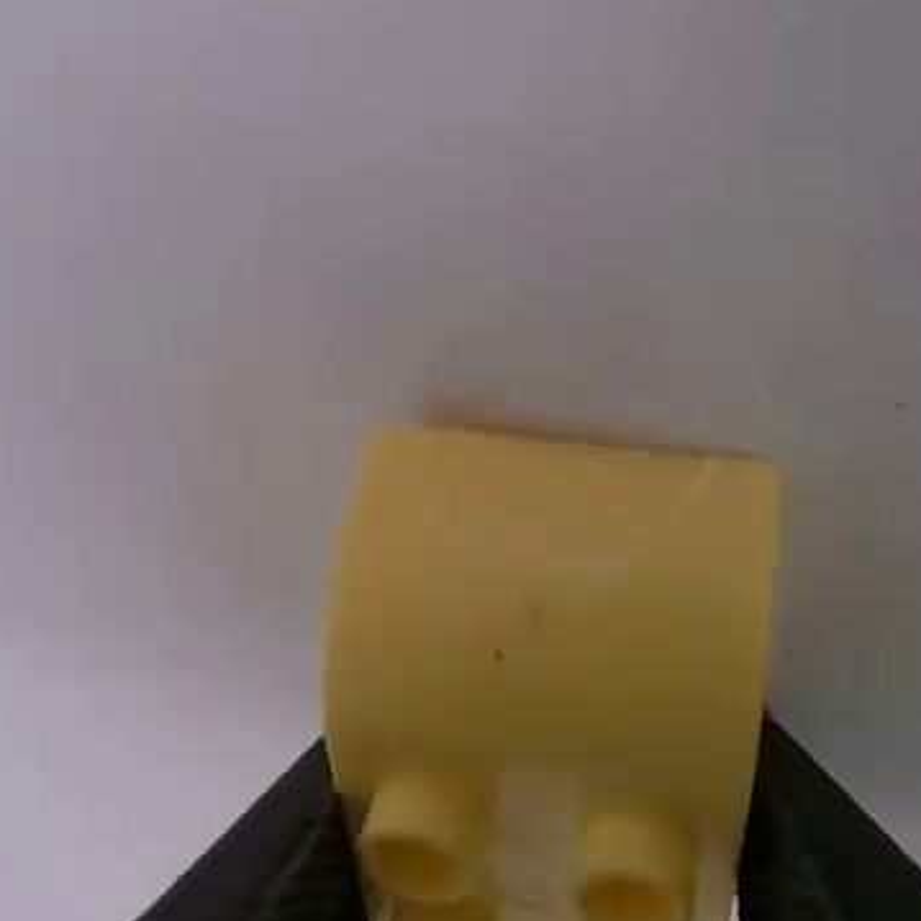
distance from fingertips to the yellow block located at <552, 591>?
Distance is 1.2 in.
